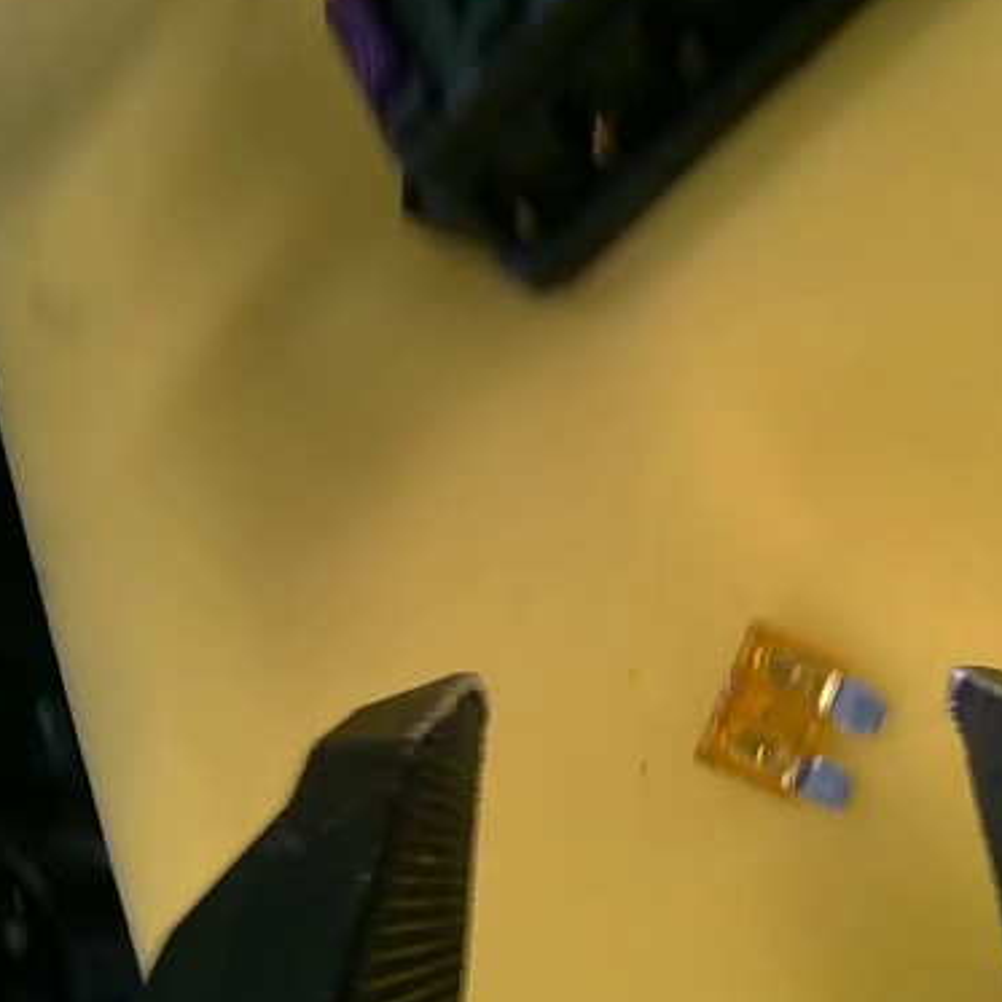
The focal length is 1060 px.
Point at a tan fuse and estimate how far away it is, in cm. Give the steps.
Position in the image: (777, 715)
Opposite edges: (766, 789), (824, 656)
Span in the image = sqrt((824 - 766)^2 + (789 - 656)^2) = 145 px
Actual span: about 1.7 cm
Distance from the camera = focal length * actual span / span in the image = 1060 * 1.7 / 145 = 12.4 cm
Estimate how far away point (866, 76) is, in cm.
13.5
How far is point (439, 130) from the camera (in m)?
0.134
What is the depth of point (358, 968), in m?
0.061
